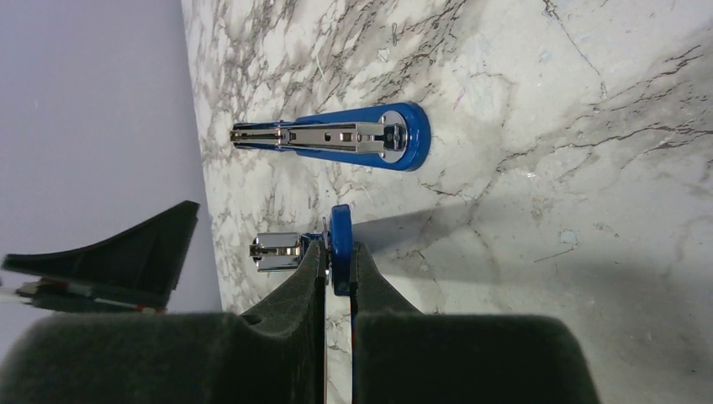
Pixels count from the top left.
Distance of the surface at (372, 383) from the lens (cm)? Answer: The surface at (372, 383) sits about 3.1 cm away.
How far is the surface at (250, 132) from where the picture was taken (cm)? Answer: 35.3 cm.
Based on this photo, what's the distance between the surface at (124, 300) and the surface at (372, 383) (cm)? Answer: Around 28.3 cm.
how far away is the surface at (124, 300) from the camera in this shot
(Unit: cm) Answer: The depth is 25.4 cm.
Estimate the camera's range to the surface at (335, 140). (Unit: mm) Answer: Maybe 214 mm.
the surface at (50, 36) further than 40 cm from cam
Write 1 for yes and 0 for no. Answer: 1
